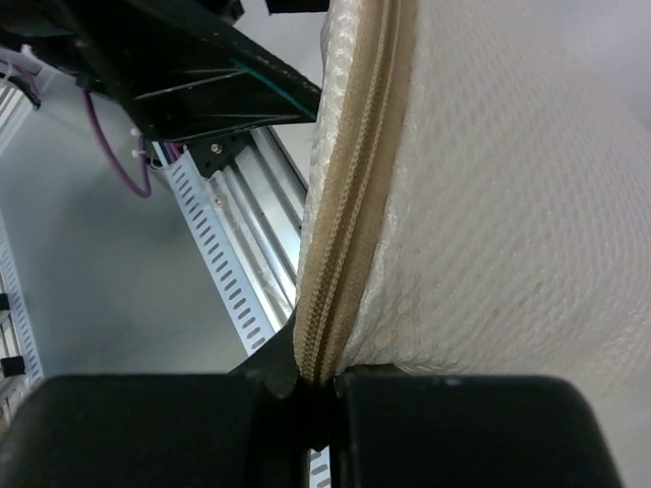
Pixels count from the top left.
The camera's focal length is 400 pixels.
depth to the zip at (x=341, y=204)	7.6 centimetres
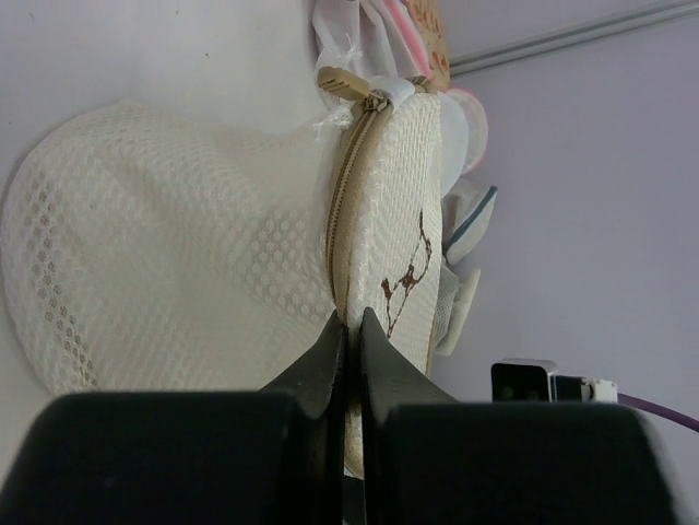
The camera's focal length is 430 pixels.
depth to the zip tape at (x=339, y=219)	12.7 centimetres
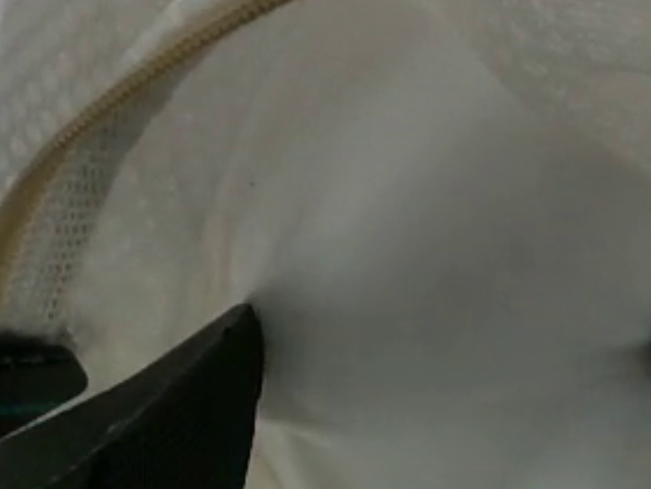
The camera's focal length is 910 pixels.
depth to the bra at (x=450, y=174)	12.6 centimetres
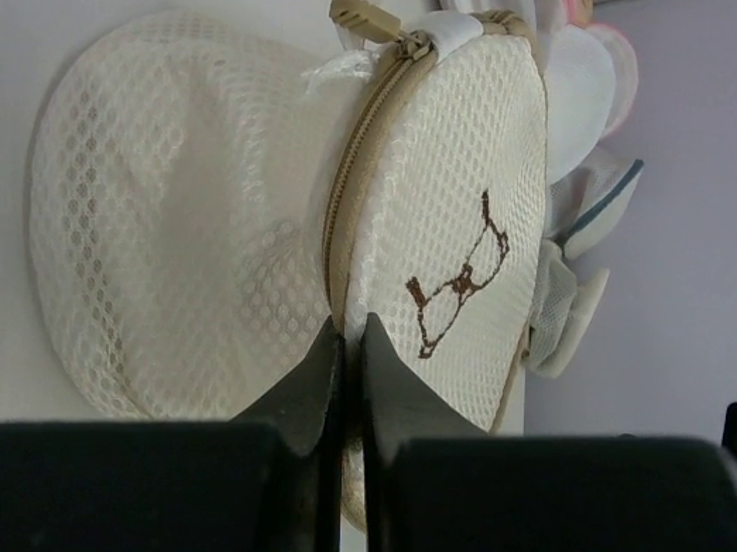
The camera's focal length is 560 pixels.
depth to the surface at (x=343, y=102)	13.2 centimetres
